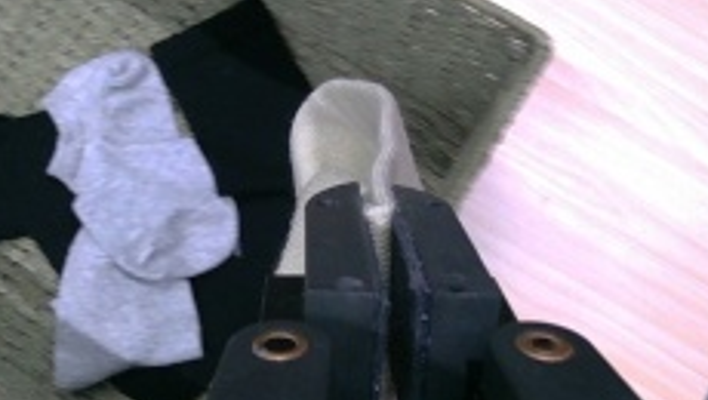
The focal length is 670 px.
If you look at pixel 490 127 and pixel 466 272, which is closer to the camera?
pixel 466 272

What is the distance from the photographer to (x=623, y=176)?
1.309 ft

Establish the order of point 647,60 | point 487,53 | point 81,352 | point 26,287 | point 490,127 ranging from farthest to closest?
point 647,60 → point 26,287 → point 81,352 → point 487,53 → point 490,127

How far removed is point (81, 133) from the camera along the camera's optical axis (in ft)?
1.181

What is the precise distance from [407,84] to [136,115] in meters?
0.156

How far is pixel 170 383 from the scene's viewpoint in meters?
0.353

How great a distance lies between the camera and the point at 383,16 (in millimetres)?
333

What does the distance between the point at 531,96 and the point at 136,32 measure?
0.789ft

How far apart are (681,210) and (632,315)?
0.225ft

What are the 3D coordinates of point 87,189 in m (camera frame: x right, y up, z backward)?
(-0.143, 0.006, -0.350)

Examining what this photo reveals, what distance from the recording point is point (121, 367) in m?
0.342

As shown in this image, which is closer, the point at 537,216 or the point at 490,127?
the point at 490,127

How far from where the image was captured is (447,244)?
0.304 feet

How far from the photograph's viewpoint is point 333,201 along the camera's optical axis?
114 mm

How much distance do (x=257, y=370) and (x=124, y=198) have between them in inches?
12.00

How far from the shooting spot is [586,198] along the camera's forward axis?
395 millimetres

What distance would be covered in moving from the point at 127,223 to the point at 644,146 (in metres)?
0.298

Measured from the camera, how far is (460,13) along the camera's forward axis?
29.8 cm

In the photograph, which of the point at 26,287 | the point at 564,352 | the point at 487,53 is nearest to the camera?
the point at 564,352

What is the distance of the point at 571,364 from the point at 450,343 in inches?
0.57

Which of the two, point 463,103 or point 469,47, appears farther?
point 463,103

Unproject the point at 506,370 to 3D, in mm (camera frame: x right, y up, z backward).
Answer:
(16, -18, -71)

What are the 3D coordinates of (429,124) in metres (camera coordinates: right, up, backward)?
(0.043, 0.044, -0.393)
